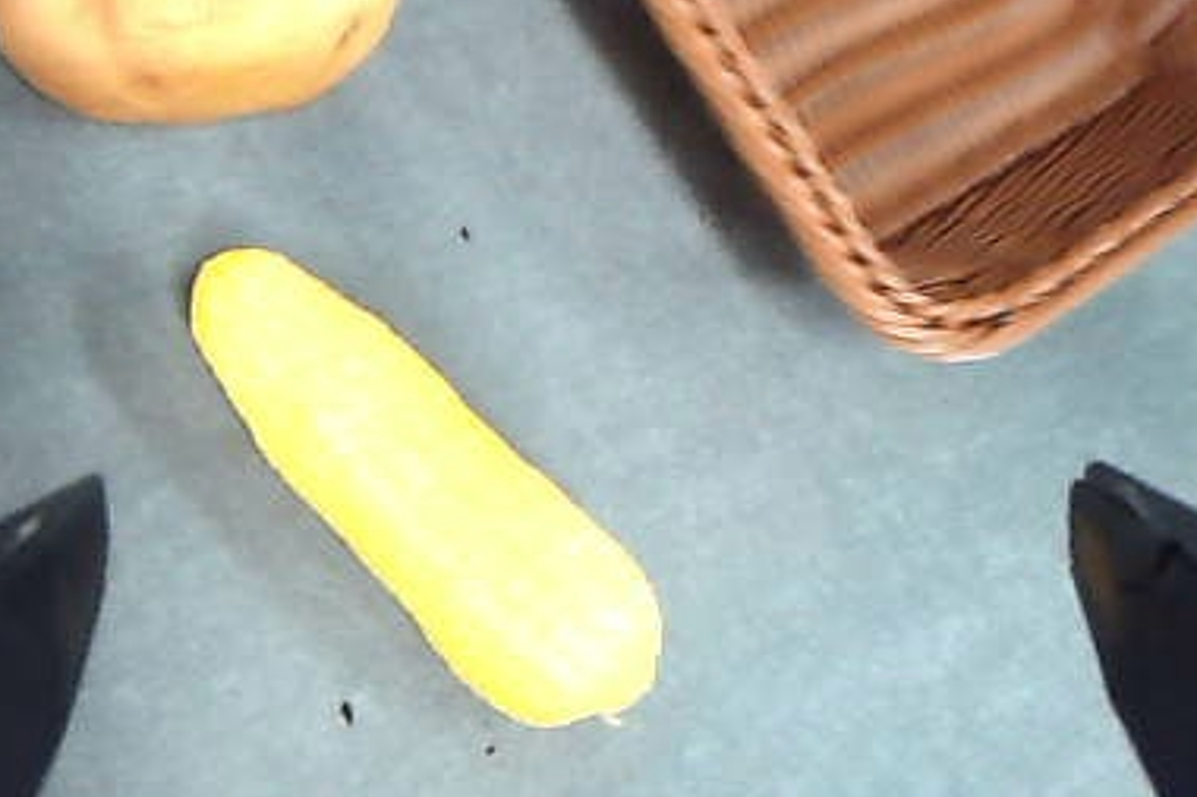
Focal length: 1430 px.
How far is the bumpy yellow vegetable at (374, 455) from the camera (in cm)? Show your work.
True size ~ 13.4 cm
Edge pixels: (195, 286), (635, 701)
Apparent size = sqrt((635 - 195)**2 + (701 - 286)**2) = 605 px
Distance from the camera = focal length * true size / apparent size = 1430 * 13.4 / 605 = 31.7 cm
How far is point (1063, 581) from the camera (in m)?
0.401
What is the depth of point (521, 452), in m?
0.359
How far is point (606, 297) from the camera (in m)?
0.386
